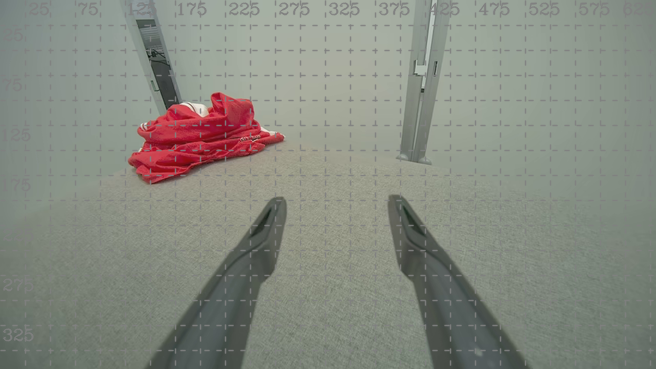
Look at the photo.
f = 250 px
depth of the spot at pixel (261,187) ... 38 centimeters
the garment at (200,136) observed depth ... 46 centimeters
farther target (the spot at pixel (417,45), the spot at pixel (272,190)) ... the spot at pixel (417,45)
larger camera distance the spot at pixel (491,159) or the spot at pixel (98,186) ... the spot at pixel (491,159)
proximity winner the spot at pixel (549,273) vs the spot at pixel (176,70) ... the spot at pixel (549,273)
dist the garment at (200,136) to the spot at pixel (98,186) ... 20 centimeters
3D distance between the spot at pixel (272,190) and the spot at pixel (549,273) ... 33 centimeters
